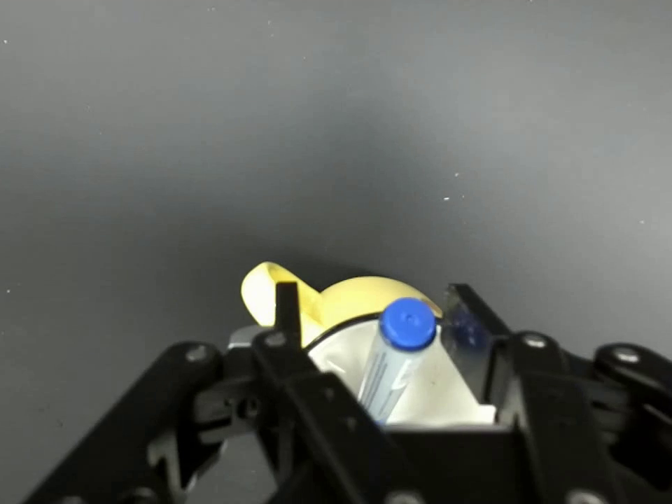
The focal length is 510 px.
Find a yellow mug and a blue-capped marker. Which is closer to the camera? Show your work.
Yellow mug: pixel (358, 296), depth: about 24.1 cm
Blue-capped marker: pixel (405, 337), depth: about 16.3 cm
Depths: 16.3 < 24.1
Closer to the camera: blue-capped marker
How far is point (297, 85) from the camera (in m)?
0.257
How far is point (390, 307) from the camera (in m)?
0.170
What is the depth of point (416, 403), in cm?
19.8
